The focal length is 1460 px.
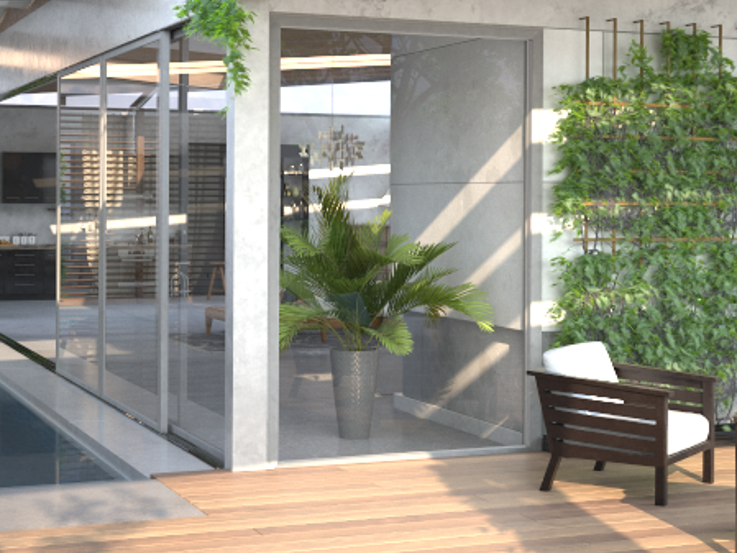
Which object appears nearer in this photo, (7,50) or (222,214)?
(222,214)

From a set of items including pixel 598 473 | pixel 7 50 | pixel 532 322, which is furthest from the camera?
pixel 7 50

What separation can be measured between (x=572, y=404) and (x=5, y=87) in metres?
9.75

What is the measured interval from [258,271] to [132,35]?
291 cm

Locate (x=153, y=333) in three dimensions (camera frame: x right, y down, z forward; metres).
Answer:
(-1.49, 0.39, 10.05)

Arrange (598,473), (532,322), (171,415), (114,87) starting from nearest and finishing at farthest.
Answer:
(598,473) → (532,322) → (171,415) → (114,87)

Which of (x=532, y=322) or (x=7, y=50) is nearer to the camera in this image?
(x=532, y=322)

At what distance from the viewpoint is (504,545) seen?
22.0 ft

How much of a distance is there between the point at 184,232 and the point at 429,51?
2.08 meters

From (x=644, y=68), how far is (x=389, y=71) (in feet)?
5.41

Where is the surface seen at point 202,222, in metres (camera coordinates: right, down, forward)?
(-1.05, -0.35, 9.22)

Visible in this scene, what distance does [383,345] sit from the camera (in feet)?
28.9

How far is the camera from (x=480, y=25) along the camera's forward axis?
8896mm

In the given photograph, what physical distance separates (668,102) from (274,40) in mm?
2613

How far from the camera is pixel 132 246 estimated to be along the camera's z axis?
1059 cm

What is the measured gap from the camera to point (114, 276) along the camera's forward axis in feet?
36.5

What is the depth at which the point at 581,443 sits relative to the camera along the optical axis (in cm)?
786

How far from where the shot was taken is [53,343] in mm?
15849

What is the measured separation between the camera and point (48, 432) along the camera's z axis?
10.3 metres

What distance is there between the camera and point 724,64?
9482 mm

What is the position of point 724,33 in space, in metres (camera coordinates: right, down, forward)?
(2.35, -1.60, 9.59)

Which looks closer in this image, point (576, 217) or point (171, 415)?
point (576, 217)

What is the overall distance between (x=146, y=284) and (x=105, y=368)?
4.77 ft
